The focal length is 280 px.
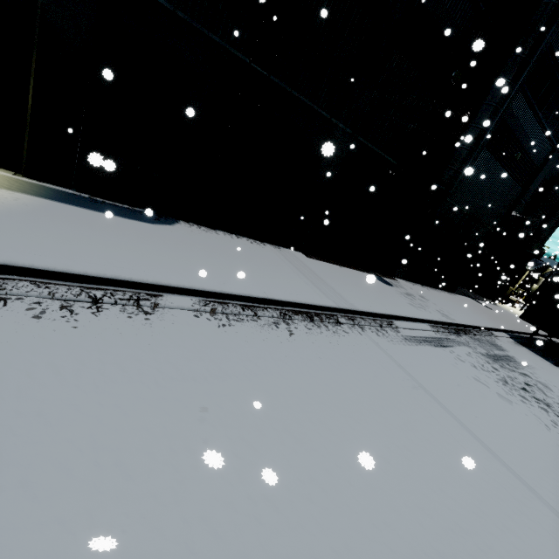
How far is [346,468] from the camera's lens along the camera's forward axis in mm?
3484

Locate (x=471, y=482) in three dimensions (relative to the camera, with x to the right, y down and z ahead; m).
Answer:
(2.86, 3.03, 4.17)

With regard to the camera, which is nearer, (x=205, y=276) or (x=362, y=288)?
(x=205, y=276)

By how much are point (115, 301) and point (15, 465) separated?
252 centimetres

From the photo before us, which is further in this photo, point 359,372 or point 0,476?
point 359,372

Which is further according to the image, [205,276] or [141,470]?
[205,276]

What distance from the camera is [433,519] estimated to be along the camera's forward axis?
3359mm

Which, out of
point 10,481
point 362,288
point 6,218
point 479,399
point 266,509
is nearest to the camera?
point 10,481

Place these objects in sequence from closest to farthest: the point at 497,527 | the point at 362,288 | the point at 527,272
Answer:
the point at 497,527 → the point at 362,288 → the point at 527,272

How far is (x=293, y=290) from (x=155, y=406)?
4.86 meters

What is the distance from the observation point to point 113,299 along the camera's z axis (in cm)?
445

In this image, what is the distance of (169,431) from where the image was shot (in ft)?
9.80

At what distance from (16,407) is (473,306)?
74.9 ft

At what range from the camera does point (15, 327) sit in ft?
11.0

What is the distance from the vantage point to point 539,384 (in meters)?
10.1

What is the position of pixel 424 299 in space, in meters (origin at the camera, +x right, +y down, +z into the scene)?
(7.25, 0.99, 14.02)

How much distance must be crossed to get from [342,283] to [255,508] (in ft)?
27.3

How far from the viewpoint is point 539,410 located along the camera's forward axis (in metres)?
7.84

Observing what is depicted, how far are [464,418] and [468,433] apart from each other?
1.64 feet

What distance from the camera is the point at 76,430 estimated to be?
2635mm

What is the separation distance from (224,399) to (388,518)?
2285mm

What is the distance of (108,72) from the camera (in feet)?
10.6

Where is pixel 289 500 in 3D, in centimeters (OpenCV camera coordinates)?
(10, 227, 286)
